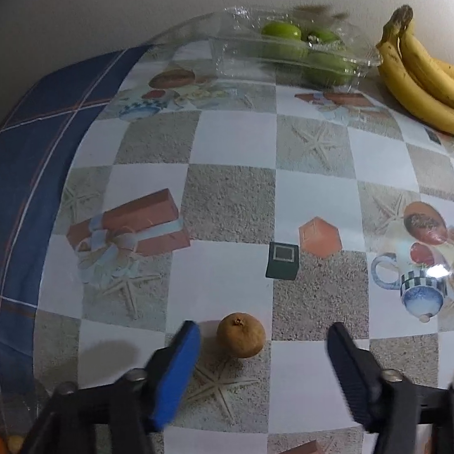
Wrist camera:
Would a stick that only spans the distance from the camera to the small tan round fruit at x=241, y=333 be long enough to touch the green fruit at x=326, y=69 from the camera?
No

Which way could the green fruit at x=326, y=69 slide in the image and risk hitting the small tan round fruit at x=241, y=333, left or right?
Left

Tap the small tan round fruit at x=241, y=333 on its left side, camera view. Does the small tan round fruit at x=241, y=333 end up farther or closer, relative to the green fruit at x=326, y=69?
Closer

Suppose the image is a map with north at the top. Is the small tan round fruit at x=241, y=333 north of the green fruit at x=326, y=69?
No

